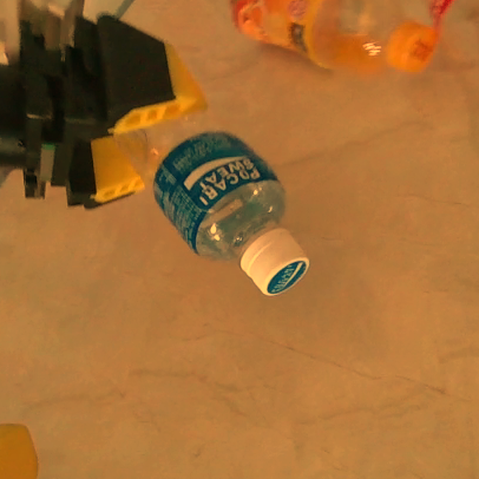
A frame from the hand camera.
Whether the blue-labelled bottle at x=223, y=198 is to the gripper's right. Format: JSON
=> {"estimate": false}
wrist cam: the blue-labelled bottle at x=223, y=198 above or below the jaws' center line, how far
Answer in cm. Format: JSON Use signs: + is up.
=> {"up_cm": 0.3}
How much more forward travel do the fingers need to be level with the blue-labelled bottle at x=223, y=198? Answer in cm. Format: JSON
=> {"estimate_cm": 15.4}
